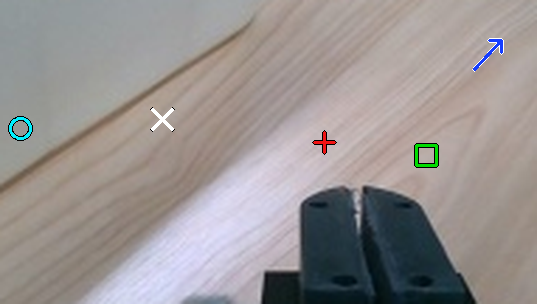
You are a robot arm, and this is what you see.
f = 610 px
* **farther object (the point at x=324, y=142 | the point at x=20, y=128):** The point at x=324, y=142.
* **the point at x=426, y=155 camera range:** 0.211 m.
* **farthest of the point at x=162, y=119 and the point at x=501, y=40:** The point at x=501, y=40.
